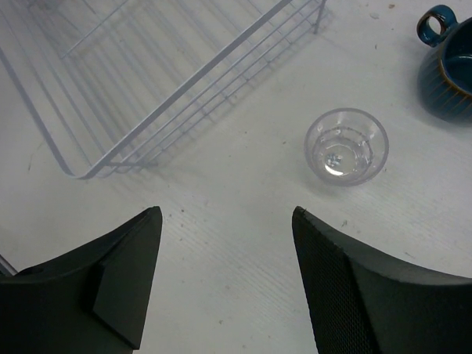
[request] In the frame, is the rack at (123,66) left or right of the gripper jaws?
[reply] Left
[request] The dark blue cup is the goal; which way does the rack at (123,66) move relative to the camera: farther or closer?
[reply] Closer
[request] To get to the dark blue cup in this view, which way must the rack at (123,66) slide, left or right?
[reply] Right
